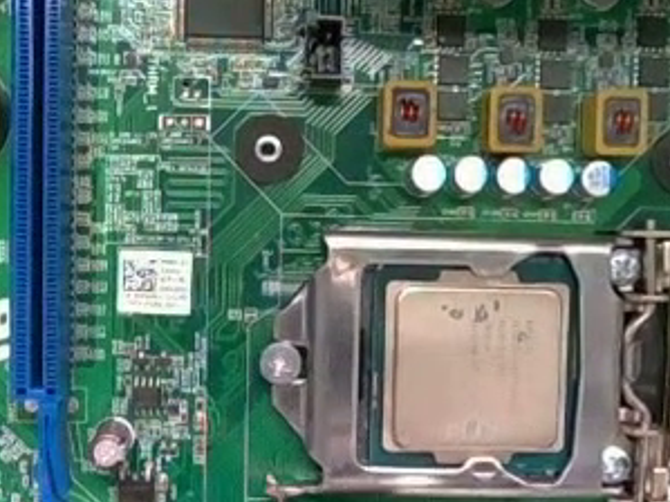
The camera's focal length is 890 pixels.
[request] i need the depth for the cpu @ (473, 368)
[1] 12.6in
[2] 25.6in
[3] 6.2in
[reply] 3
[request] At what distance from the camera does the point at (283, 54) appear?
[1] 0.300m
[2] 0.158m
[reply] 2
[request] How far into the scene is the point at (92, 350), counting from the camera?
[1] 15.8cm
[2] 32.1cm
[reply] 1
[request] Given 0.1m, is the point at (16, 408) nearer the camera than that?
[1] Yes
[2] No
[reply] 2
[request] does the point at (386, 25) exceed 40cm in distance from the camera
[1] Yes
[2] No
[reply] 2
